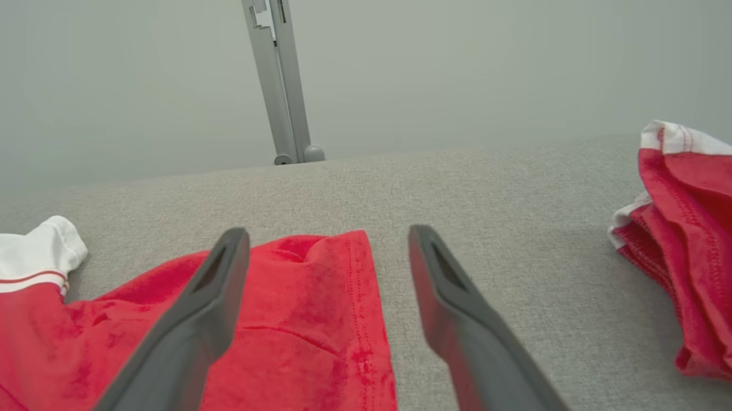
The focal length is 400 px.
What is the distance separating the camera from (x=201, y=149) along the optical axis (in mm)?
763

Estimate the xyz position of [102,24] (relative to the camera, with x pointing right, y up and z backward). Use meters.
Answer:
(-0.446, 0.309, -0.630)

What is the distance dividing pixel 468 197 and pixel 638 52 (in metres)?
0.555

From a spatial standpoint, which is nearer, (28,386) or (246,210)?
(28,386)

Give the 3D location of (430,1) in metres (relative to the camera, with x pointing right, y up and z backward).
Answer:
(0.101, 0.323, -0.656)

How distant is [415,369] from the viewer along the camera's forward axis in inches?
8.97

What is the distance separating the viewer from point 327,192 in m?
0.394

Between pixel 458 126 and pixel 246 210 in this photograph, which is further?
pixel 458 126

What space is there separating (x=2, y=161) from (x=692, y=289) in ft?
3.536

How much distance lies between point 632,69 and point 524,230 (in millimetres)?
577

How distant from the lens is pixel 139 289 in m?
0.257

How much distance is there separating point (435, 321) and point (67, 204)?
0.484m

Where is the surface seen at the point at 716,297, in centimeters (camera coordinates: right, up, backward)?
(16.5, -4.3, -20.7)

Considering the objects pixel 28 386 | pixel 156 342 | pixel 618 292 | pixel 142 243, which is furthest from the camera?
pixel 142 243

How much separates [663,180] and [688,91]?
66.1 cm

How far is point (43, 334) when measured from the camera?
8.44 inches

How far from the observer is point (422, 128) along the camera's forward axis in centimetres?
77.4

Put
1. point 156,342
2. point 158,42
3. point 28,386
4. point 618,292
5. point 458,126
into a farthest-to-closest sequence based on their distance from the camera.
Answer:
point 458,126 → point 158,42 → point 618,292 → point 28,386 → point 156,342

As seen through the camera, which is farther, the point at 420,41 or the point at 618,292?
the point at 420,41

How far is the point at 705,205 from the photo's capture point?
0.235 m

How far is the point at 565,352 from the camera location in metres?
0.234

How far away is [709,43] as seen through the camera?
712mm

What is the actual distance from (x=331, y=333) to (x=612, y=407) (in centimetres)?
14.3
